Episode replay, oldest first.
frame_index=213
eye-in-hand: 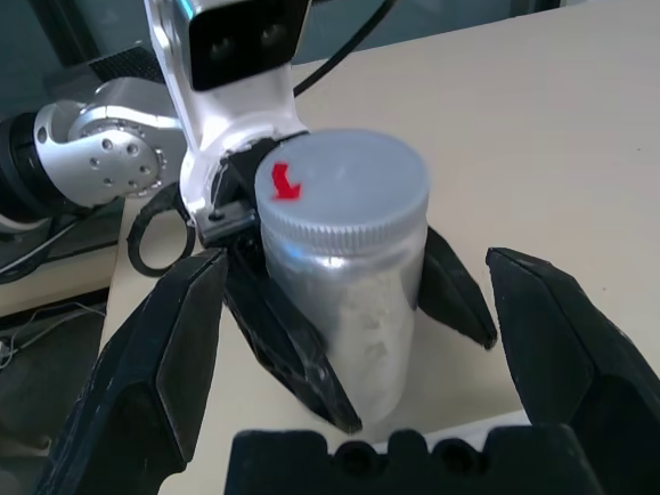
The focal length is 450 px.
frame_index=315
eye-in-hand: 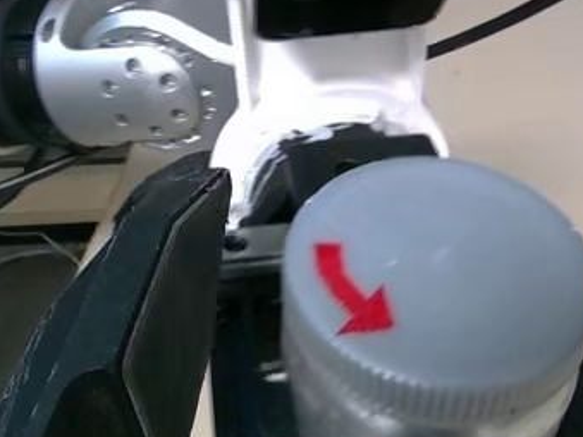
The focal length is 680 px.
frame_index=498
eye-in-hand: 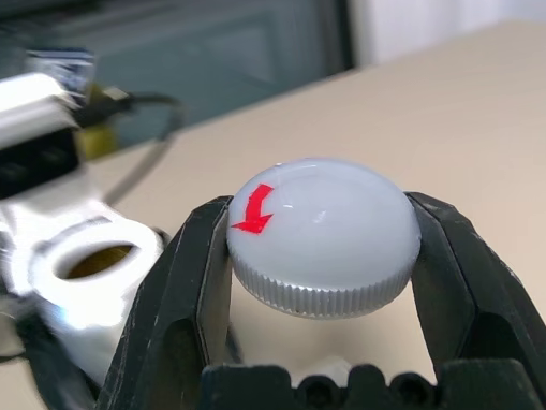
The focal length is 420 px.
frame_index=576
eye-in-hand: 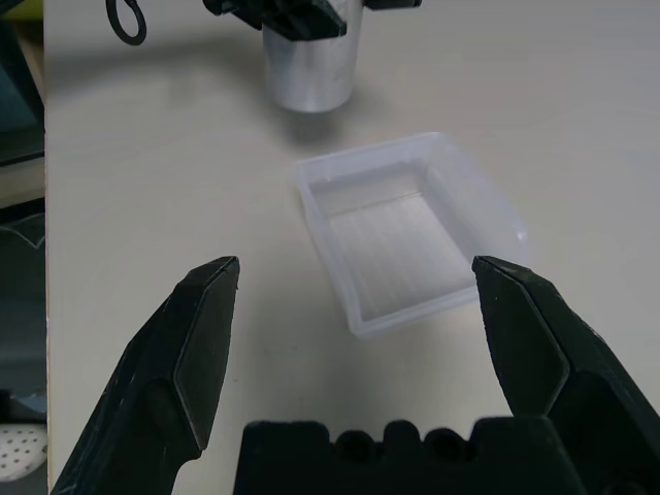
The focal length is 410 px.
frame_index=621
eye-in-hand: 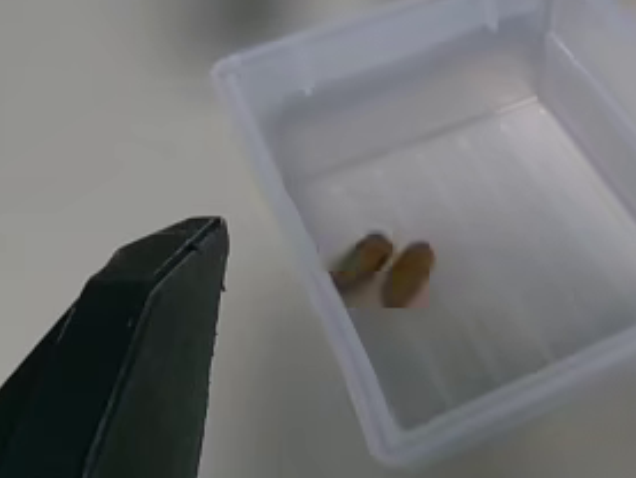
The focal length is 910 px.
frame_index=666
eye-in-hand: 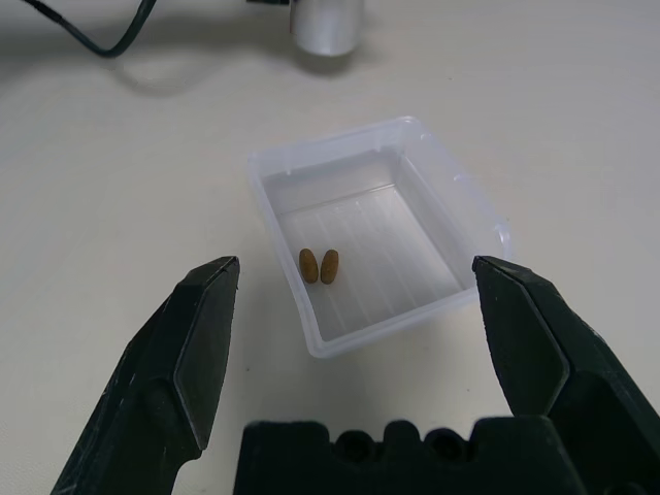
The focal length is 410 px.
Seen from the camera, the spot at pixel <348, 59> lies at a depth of 365 millimetres.
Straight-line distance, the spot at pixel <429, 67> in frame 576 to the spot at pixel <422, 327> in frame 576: 307 millimetres.
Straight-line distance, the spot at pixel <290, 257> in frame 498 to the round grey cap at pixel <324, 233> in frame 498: 12 millimetres.
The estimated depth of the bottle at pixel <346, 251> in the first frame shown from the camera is 123 millimetres.
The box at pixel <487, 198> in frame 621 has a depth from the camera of 249 millimetres.
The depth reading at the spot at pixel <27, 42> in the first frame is 876 millimetres.
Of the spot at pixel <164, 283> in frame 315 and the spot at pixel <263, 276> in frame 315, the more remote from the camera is the spot at pixel <263, 276> in frame 315.
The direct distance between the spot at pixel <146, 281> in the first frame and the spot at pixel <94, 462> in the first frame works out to 313 millimetres.
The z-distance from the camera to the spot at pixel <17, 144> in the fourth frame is 1208 millimetres.
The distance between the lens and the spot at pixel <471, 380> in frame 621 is 217 millimetres.
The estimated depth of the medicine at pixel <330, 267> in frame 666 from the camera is 216 millimetres.
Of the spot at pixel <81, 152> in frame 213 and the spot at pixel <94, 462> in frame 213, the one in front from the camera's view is the spot at pixel <94, 462> in frame 213.
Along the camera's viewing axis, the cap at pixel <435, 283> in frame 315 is 108 millimetres out.
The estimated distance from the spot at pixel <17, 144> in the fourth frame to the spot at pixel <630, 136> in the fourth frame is 1470 millimetres.
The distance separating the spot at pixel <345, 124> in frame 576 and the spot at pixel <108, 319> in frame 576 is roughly 239 millimetres.
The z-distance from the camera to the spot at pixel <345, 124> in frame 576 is 352 millimetres.
